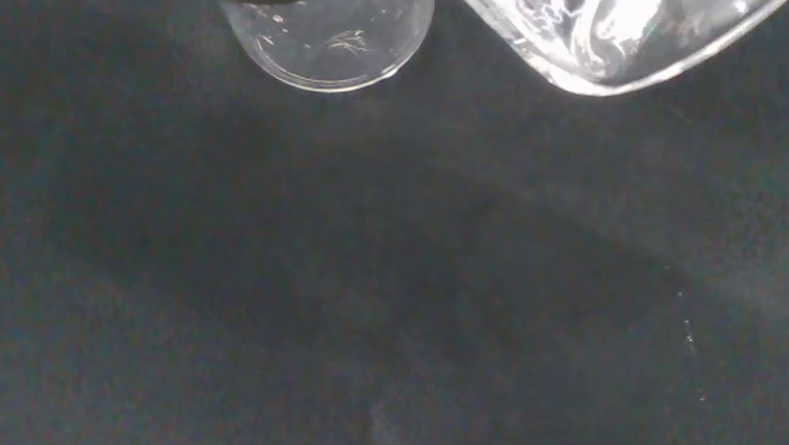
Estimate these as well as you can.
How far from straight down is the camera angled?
18 deg
